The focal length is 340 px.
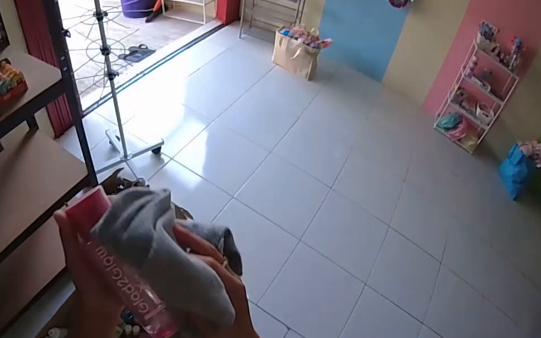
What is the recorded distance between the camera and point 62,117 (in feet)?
5.149

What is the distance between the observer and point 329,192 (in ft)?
6.044

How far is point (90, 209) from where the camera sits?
0.890ft

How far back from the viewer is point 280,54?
240.9 centimetres

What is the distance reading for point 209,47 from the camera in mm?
2466

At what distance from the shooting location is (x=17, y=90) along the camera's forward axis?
699 mm

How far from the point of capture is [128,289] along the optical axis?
27.6cm

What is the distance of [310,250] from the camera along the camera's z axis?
61.53 inches

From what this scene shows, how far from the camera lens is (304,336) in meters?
1.316
